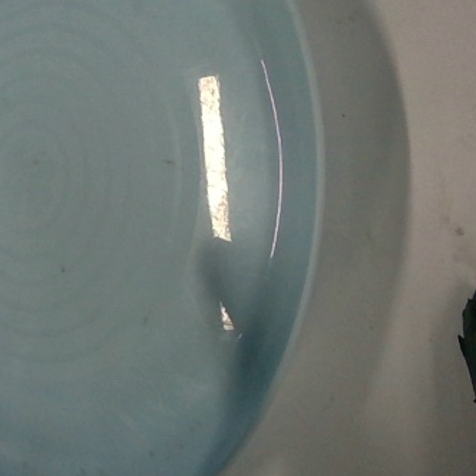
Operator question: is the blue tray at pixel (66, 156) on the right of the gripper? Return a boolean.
false
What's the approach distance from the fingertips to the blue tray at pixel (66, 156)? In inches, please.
2.3 inches
